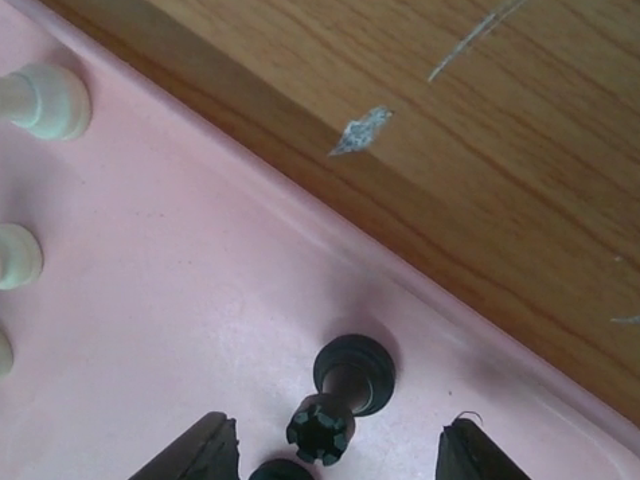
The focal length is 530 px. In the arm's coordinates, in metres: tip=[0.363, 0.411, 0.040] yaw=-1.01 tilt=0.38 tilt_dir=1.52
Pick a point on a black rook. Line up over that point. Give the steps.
Black rook: pixel (336, 401)
Where the gripper would land: (342, 445)
Gap right in the image ≈ -0.001 m
Gap up in the image ≈ 0.009 m
Image right, in the arm's axes = (cos(yaw), sin(yaw)) = (cos(-1.01), sin(-1.01)) = (0.532, -0.847)
Image up, in the arm's axes = (-sin(yaw), cos(yaw)) = (0.847, 0.532)
Move = gap right * image right + gap up * image up = -0.001 * (0.532, -0.847) + 0.009 * (0.847, 0.532) = (0.007, 0.006) m
New position = tip + move = (0.363, 0.411) + (0.007, 0.006) = (0.370, 0.417) m
Distance to move = sqrt(0.007^2 + 0.006^2) = 0.009 m
Lined up already (within 0.02 m)? 0.009 < 0.02, so yes
